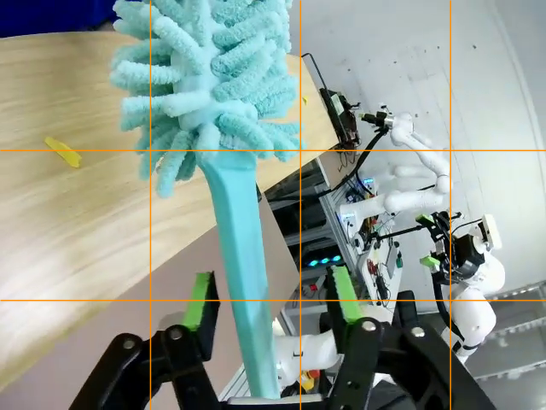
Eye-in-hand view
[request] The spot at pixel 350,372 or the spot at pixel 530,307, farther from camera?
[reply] the spot at pixel 530,307
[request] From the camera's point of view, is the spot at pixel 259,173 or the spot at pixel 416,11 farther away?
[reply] the spot at pixel 416,11
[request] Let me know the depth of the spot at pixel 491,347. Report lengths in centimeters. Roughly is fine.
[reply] around 256 cm
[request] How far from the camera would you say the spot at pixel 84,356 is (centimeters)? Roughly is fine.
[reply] around 40 cm
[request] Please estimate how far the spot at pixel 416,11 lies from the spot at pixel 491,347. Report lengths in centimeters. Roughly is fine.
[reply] around 368 cm
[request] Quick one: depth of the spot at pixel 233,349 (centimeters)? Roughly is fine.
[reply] around 69 cm
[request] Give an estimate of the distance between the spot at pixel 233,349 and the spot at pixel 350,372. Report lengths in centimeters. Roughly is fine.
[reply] around 69 cm
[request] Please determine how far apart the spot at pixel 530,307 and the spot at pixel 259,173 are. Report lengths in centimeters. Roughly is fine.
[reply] around 409 cm
